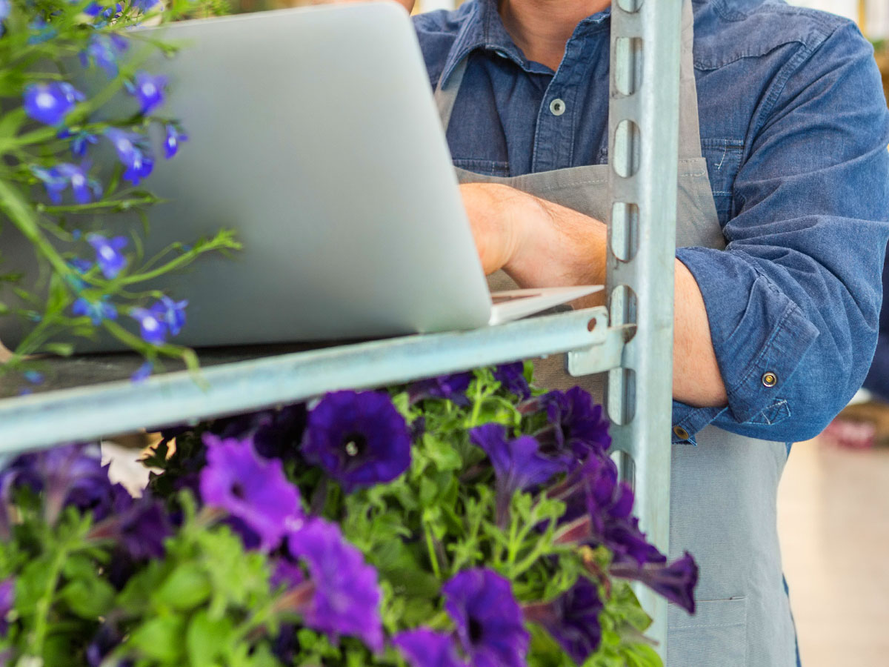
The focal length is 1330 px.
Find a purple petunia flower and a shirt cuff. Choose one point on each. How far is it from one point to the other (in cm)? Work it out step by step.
Purple petunia flower: pixel (337, 584), depth ≈ 59.2 cm
Shirt cuff: pixel (746, 344), depth ≈ 92.1 cm
Offset across the image ≈ 27.8 cm
Depth offset = 92.1 - 59.2 = 32.9 cm
Total distance = sqrt(offset across the image^2 + depth offset^2) = sqrt(27.8^2 + 32.9^2) = 43.1 cm
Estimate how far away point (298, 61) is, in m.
0.63
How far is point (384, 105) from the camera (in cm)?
63.5
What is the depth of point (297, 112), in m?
0.64
